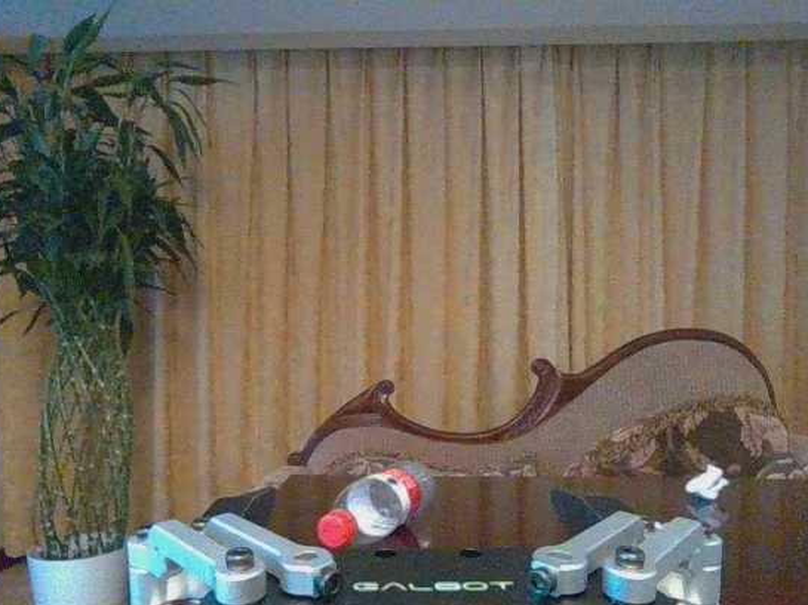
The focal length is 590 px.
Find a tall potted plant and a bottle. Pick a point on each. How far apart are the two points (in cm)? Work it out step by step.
Tall potted plant: pixel (80, 218), depth: about 186.7 cm
Bottle: pixel (387, 497), depth: about 61.2 cm
Difference in the image plane: about 115.4 cm
Depth difference = 186.7 - 61.2 = 125.5 cm
Distance = sqrt(difference in the image plane^2 + depth difference^2) = sqrt(115.4^2 + 125.5^2) = 170.5 cm
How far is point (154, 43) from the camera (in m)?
2.498
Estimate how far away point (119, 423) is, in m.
2.062
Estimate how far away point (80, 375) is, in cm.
192.7
